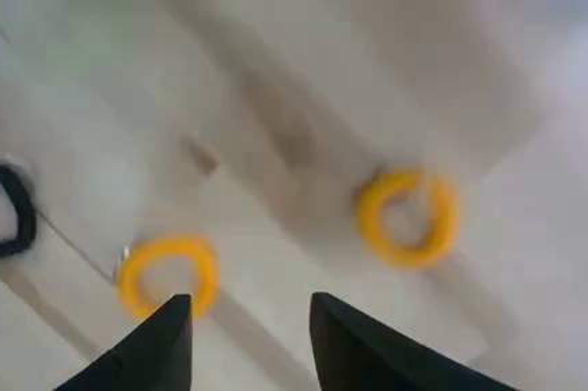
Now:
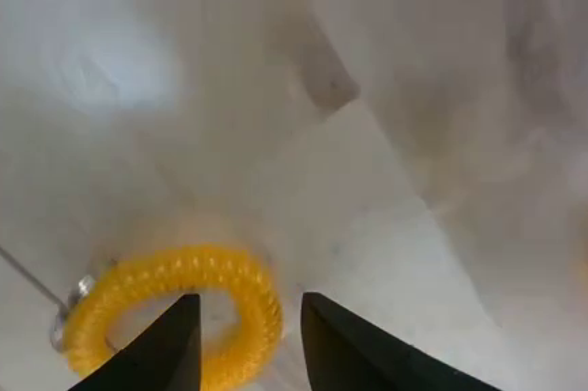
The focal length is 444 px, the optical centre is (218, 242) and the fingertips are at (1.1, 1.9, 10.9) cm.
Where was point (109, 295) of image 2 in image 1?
[137, 259]
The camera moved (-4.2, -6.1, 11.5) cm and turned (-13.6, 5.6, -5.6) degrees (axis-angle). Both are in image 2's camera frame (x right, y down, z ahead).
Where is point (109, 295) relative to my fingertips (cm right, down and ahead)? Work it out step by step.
Match in image 1: (137, 259)
Lens distortion: small
With the camera's turn undone = (137, 259) rotated by (13.6, -5.6, 5.6) degrees = (93, 141)
Disparity in y = 141 - 295 = -154 px
Pixels from centre = 141 - 242 = -101 px
Depth = (focal length × move down - pixels from centre × move ahead) / disparity = (444 × (-6.1) - (-101) × 11.5) / (-154) = (-2708.4 - (-1161.5)) / (-154) = -1546.9 / (-154) = 10.0 cm
Right of the camera = (x - centre x) × depth / focal length = (109 - 218) × 10.0 / 444 = -2.5 cm
Down from the camera = (y - centre y) × depth / focal length = (295 - 242) × 10.0 / 444 = 1.2 cm
From the fingertips = (right, down, depth) - fingertips = (-2.5, 1.2, 10.0) - (1.1, 1.9, 10.9) = (-3.6, -0.7, -0.9) cm
Would the fingertips close on that exact spot? maybe
